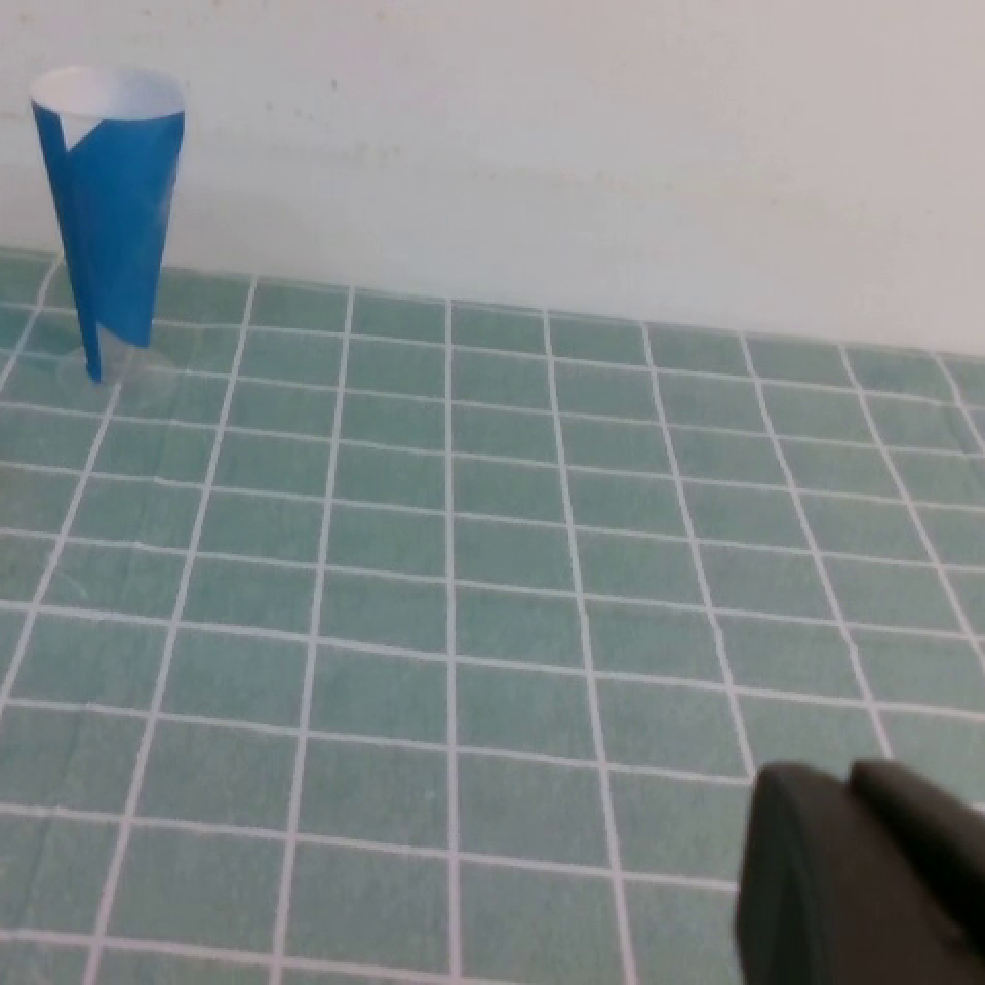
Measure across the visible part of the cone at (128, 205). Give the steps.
Actual size ≈ 10.7 cm
Opposite edges: (99, 68), (153, 320)
Size in the image = √((153 − 99)² + (320 − 68)²) = 258 px
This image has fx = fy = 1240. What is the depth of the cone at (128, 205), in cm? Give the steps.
Distance = focal length × actual size / size in the image = 1240 × 10.7 / 258 = 51.4 cm
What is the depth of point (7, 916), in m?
0.360
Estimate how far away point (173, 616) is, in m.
0.453
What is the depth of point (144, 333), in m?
0.542
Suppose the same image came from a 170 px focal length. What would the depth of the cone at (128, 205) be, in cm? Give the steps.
Distance = focal length × actual size / size in the image = 170 × 10.7 / 258 = 7.1 cm
